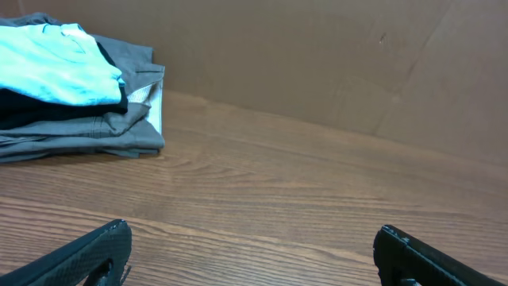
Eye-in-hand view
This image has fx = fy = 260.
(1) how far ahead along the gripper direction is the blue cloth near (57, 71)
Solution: 25.8 centimeters
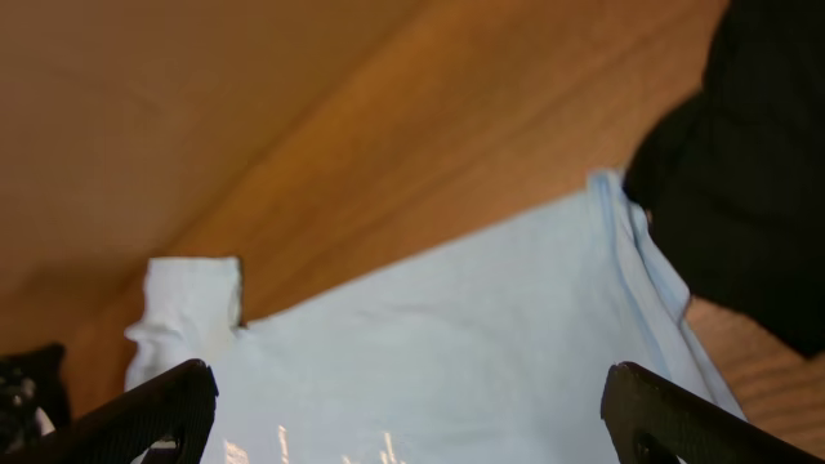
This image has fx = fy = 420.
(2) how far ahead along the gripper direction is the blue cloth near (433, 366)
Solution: 18.4 centimeters
